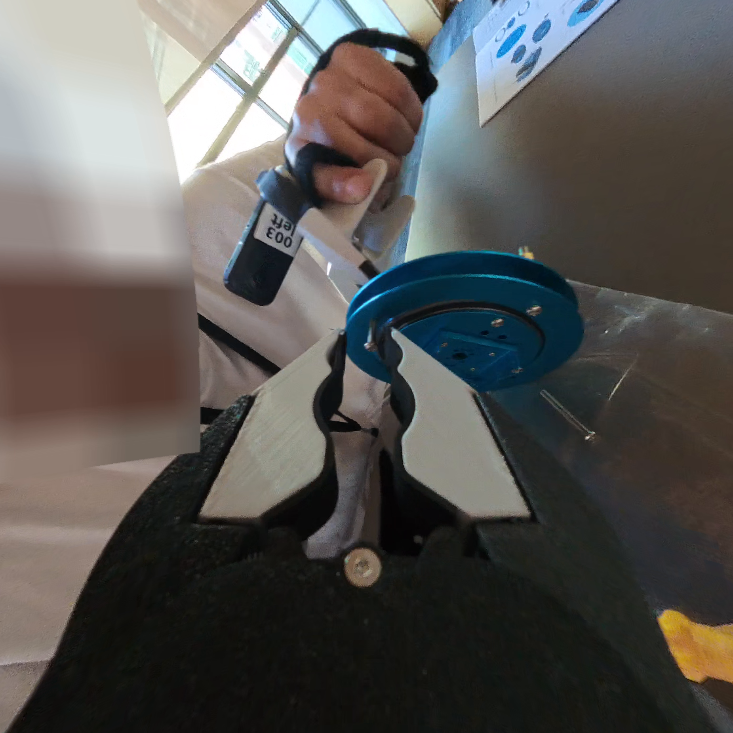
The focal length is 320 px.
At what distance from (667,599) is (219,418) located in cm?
17.2

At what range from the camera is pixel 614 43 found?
0.865 feet

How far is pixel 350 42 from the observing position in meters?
0.197

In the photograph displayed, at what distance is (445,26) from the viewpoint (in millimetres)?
3470

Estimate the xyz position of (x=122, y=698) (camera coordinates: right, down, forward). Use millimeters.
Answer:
(-30, 41, 39)

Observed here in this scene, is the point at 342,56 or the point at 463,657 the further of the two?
the point at 342,56

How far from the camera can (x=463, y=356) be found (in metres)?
0.164

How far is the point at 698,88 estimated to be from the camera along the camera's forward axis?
192mm

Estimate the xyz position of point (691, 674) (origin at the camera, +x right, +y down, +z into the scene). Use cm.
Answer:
(10.8, 10.3, 10.7)

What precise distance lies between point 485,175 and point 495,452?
0.350 m

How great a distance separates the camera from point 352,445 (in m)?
0.365

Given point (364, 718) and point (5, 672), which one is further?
point (5, 672)

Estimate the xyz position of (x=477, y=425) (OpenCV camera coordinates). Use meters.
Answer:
(0.029, 0.016, 0.083)

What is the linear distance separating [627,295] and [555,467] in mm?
155

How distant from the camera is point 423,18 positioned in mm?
3502

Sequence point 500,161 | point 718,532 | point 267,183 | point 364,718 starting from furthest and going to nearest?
point 500,161
point 267,183
point 718,532
point 364,718

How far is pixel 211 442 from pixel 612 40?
42.6 centimetres

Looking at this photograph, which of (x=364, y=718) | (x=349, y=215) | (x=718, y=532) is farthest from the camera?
(x=349, y=215)

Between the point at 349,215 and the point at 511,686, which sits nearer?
the point at 511,686

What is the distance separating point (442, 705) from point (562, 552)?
1.29 inches

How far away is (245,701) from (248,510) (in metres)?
0.029

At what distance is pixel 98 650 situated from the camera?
0.151 ft

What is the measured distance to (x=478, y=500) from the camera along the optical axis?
2.59 inches
